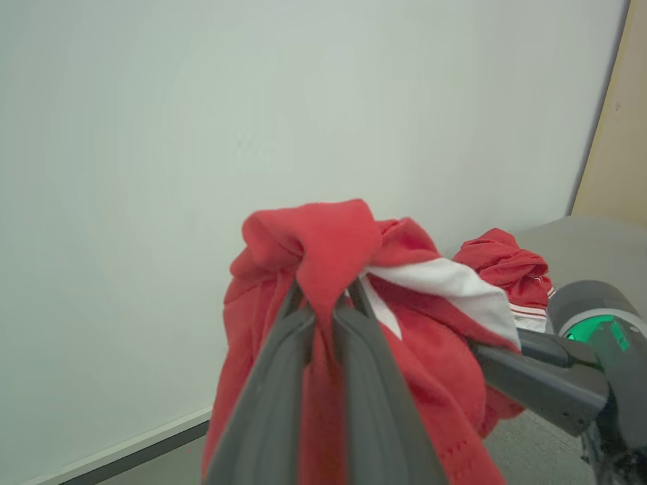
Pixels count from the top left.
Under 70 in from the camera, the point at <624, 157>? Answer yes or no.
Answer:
yes
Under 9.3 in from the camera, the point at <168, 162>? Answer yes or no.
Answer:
no
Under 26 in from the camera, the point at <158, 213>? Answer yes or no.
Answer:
yes
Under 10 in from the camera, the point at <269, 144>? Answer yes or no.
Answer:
no
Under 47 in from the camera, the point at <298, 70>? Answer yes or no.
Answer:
yes
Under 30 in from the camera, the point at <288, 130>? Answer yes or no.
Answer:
yes
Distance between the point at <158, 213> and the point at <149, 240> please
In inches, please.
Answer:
1.8
